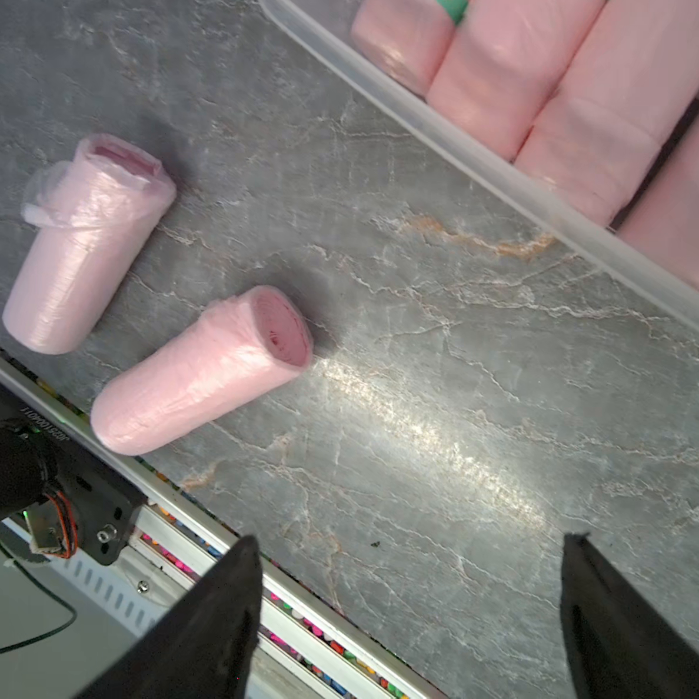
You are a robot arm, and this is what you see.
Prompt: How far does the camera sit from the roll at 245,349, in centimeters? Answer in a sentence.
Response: In camera coordinates, the roll at 245,349 has a depth of 20.7 cm.

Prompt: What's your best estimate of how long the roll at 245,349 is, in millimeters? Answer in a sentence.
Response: From one end to the other, the roll at 245,349 is roughly 139 mm.

